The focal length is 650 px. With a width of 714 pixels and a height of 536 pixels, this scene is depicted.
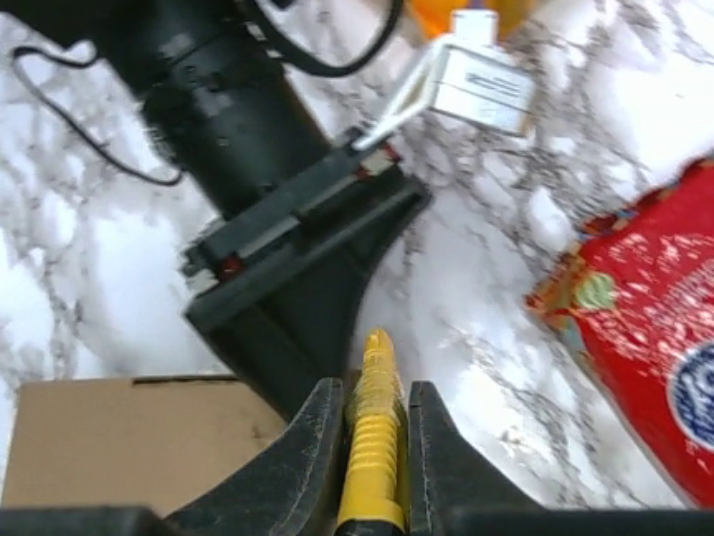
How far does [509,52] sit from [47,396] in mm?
323

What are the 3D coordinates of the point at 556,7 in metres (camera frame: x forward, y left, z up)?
(0.408, -0.125, 0.163)

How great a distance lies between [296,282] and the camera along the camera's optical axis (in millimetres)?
239

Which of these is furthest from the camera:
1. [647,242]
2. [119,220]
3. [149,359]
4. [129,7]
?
[119,220]

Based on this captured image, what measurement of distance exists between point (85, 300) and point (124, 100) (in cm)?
14.3

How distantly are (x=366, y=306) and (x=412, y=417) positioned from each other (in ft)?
0.810

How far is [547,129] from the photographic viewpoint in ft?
1.243

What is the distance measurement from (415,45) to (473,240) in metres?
0.140

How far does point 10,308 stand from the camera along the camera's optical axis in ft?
1.377

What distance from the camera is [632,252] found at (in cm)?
30.8

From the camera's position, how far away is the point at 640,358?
0.946 ft

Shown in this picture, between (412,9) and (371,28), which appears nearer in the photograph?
(412,9)

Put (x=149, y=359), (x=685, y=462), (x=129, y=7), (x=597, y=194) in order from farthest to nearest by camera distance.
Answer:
(x=149, y=359)
(x=597, y=194)
(x=685, y=462)
(x=129, y=7)

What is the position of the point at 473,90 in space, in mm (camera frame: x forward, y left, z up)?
(250, -45, 68)

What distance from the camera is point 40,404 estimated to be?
0.318m

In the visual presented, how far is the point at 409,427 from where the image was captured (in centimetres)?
11.6

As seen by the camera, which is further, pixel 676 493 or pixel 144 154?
pixel 144 154

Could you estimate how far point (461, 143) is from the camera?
1.274 ft

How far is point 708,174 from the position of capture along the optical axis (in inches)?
12.33

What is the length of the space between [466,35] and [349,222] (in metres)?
0.086

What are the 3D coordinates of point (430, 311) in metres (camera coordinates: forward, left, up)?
(0.355, -0.041, -0.024)

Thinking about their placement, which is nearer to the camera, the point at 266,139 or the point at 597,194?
the point at 266,139

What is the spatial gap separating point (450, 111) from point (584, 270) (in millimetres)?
118
